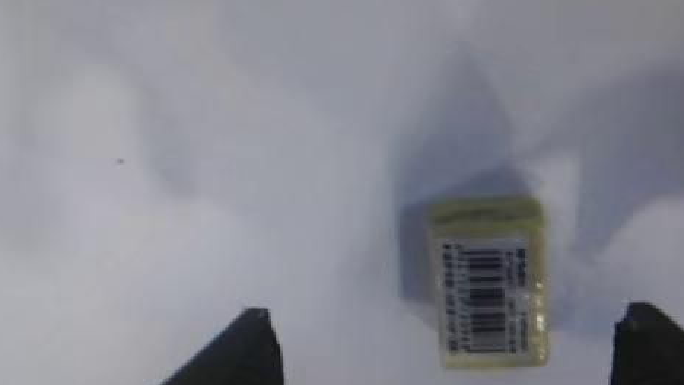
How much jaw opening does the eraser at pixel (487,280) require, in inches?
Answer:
Close to 0.9 inches.
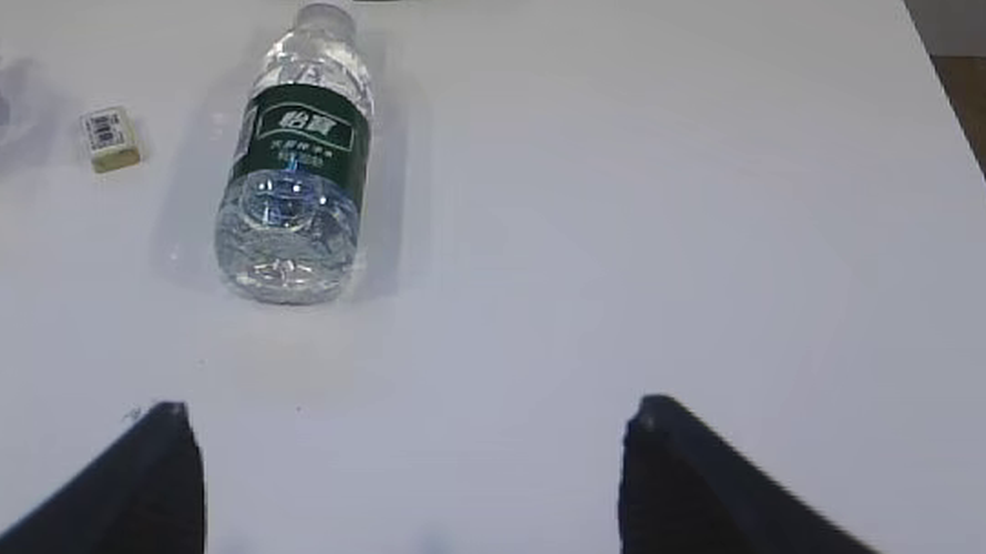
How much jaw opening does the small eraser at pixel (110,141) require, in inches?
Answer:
Close to 0.9 inches.
